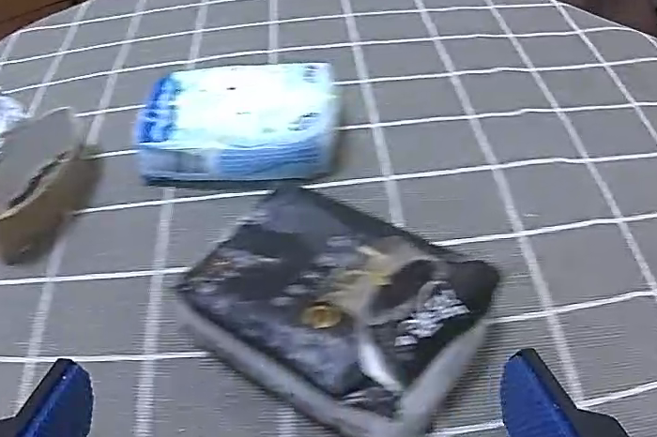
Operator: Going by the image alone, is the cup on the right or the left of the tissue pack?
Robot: Left.
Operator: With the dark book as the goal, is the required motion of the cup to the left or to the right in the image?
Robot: Right.
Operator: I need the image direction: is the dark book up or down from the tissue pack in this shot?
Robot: Down.
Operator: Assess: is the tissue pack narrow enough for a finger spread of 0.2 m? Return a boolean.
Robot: True
